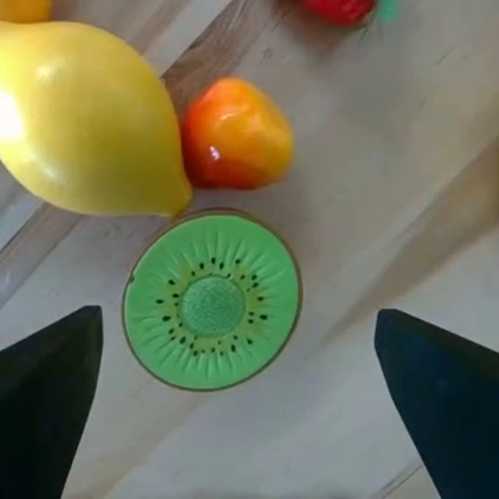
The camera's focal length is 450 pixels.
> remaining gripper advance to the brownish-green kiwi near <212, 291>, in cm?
1.3 centimetres.
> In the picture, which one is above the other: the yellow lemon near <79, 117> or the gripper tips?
The yellow lemon near <79, 117>.
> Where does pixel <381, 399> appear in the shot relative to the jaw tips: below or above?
Below.
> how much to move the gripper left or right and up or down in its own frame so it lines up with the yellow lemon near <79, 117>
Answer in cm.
Left: 3.5 centimetres; up: 5.0 centimetres.
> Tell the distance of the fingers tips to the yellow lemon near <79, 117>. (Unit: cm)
6.1 centimetres.
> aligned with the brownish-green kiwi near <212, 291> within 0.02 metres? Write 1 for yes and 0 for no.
1
